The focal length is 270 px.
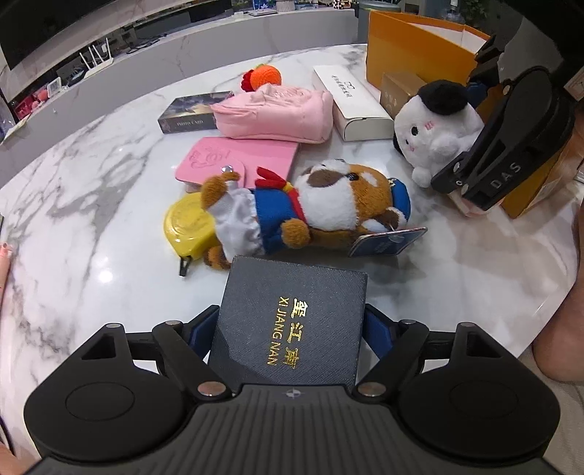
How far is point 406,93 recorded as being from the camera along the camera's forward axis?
204 millimetres

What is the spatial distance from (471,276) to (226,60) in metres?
1.65

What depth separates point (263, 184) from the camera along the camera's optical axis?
0.517ft

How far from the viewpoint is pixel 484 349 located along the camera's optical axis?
0.233 feet

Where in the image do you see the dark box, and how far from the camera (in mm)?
(295, 292), 120 mm

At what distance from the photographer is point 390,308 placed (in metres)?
0.16

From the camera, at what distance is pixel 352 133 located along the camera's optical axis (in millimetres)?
235

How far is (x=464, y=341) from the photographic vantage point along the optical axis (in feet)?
0.24

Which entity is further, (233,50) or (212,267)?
(233,50)

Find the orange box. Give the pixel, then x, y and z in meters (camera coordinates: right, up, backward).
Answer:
[412,48], at (0.121, 0.200, -0.202)

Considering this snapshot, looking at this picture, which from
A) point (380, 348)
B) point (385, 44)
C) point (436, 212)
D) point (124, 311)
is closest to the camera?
point (380, 348)

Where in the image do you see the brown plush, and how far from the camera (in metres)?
[339,197], 0.149 metres

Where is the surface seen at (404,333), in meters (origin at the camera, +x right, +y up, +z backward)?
(0.040, -0.031, -0.089)

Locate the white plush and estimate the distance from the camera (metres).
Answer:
(434, 135), 0.159 metres

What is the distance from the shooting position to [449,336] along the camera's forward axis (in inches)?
3.34

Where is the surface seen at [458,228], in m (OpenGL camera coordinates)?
(0.133, 0.014, -0.190)

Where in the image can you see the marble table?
(91, 182)

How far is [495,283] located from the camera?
0.16 meters

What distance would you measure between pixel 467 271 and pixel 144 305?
8.78 inches

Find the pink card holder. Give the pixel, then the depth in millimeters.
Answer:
[233, 160], 207 millimeters

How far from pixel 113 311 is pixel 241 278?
101 millimetres

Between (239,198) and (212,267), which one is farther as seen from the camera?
(212,267)

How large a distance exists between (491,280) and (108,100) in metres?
1.83
